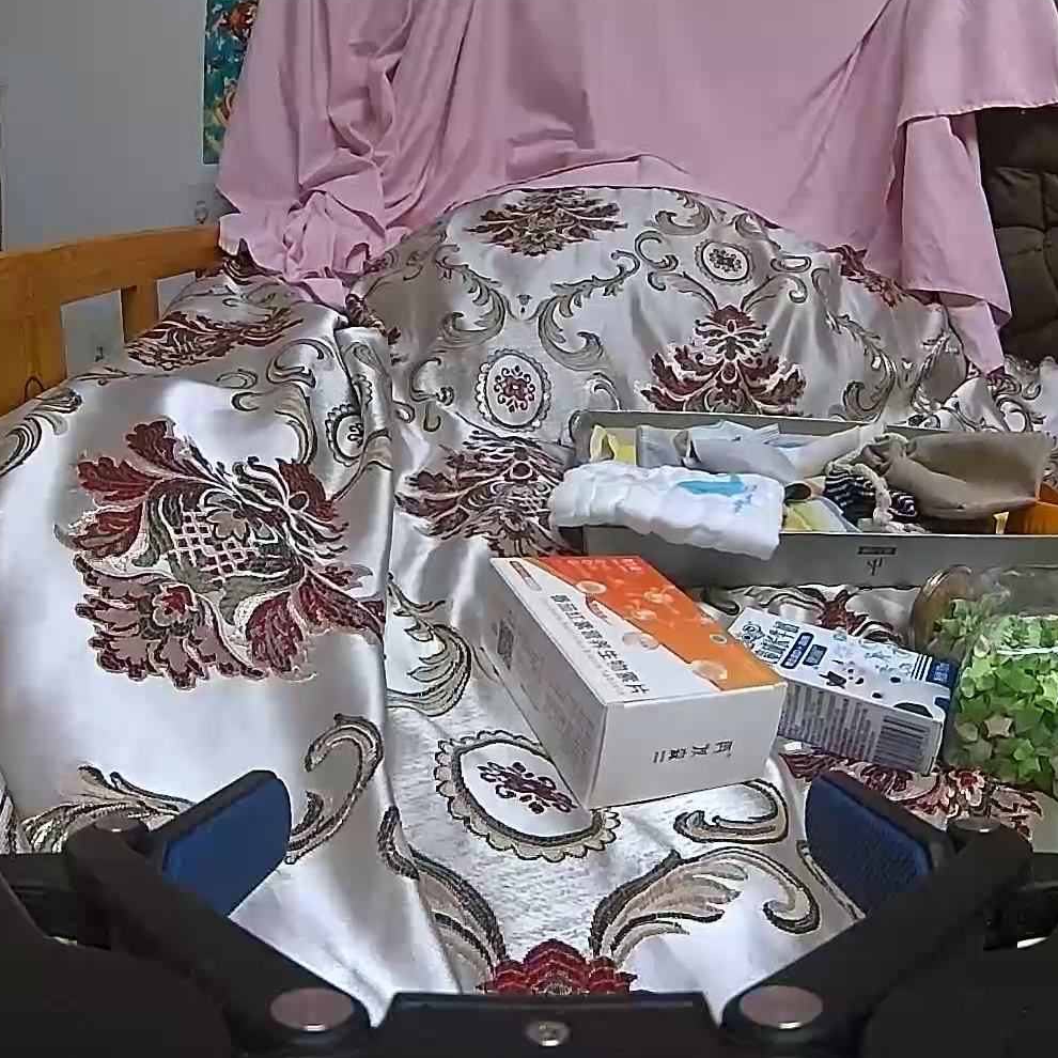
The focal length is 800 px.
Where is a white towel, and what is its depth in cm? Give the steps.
Pixel: (674, 508)
Endpoints: (560, 487), (780, 521)
Apparent size = √((780 - 560)² + (521 - 487)²) = 223 px
Real size ≈ 11.2 cm
Depth = focal length × real size / apparent size = 800 × 11.2 / 223 = 40.2 cm
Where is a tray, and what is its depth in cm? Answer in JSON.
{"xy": [915, 555], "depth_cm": 42.2}
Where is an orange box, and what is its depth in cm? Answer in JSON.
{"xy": [627, 670], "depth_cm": 27.4}
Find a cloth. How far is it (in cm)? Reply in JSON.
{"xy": [198, 513], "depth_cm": 29.9}
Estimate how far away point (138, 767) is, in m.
0.21
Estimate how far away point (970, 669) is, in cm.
30.8
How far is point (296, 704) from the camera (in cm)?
25.8
